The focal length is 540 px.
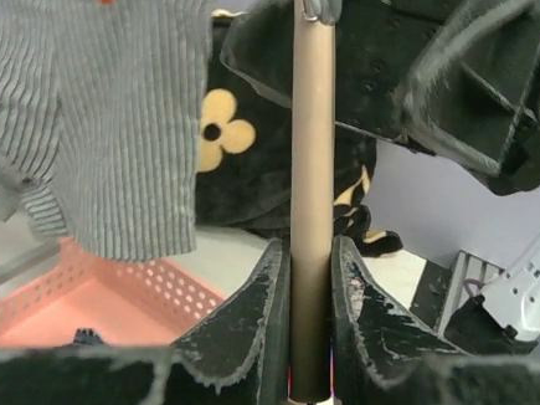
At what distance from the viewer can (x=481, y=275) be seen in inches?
33.89

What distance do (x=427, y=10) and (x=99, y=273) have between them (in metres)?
0.579

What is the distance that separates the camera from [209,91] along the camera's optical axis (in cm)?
68.3

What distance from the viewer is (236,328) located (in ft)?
0.288

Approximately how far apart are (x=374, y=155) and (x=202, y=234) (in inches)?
11.07

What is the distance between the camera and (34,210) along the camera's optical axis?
49.0cm

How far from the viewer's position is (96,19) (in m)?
0.383

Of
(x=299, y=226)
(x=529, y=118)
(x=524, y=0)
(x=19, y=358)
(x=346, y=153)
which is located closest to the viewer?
(x=19, y=358)

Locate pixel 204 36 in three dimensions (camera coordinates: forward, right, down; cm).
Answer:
(38.4, -4.6, -11.9)

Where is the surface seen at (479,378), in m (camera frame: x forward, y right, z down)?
(0.033, 0.013, 0.011)

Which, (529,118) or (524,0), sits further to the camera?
(529,118)

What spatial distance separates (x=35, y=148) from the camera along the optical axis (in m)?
0.445

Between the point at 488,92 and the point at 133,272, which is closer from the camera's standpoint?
the point at 488,92

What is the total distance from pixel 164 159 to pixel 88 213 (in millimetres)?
89

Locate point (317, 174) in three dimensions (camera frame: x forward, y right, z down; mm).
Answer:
(129, 12, -7)

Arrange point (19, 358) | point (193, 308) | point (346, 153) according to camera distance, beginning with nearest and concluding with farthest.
point (19, 358), point (193, 308), point (346, 153)

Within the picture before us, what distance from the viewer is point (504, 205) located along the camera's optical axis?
835 mm

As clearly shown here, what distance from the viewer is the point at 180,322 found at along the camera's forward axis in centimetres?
64.6

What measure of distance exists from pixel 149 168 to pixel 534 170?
283 mm

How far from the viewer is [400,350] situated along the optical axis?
7.5 centimetres

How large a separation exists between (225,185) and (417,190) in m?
0.340

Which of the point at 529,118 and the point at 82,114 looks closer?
the point at 529,118

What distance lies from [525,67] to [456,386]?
7.02 inches
